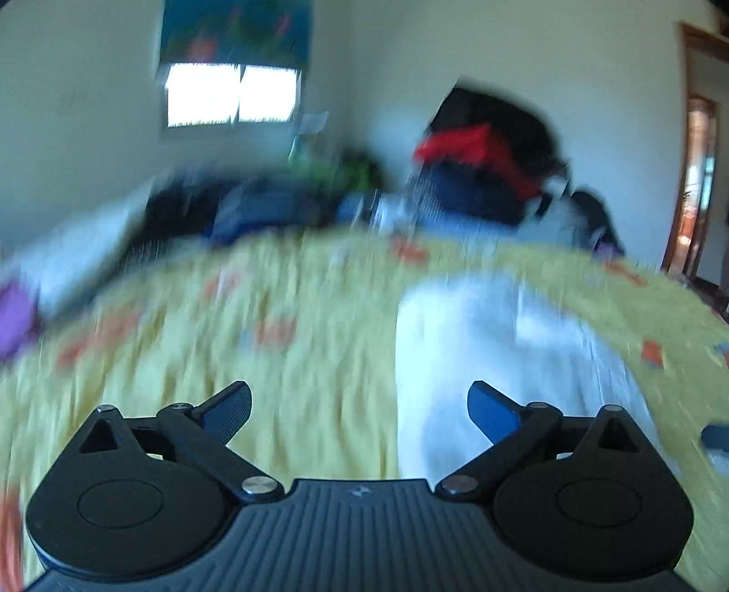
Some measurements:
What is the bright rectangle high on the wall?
A window

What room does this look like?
It looks like a bedroom.

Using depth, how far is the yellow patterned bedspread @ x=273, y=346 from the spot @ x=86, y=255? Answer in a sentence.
Going straight from the yellow patterned bedspread @ x=273, y=346 to the spot @ x=86, y=255 covers 0.620 m.

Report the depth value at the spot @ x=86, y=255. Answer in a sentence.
From the viewpoint of this photo, the spot @ x=86, y=255 is 0.616 m away.

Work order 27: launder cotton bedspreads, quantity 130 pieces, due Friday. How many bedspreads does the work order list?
The work order lists 130 pieces.

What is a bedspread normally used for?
It is used to cover a bed.

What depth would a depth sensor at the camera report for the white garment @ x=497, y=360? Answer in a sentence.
The white garment @ x=497, y=360 lies at roughly 0.257 m from the camera.

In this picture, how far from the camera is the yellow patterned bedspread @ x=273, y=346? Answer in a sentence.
The yellow patterned bedspread @ x=273, y=346 sits 0.401 m from the camera.

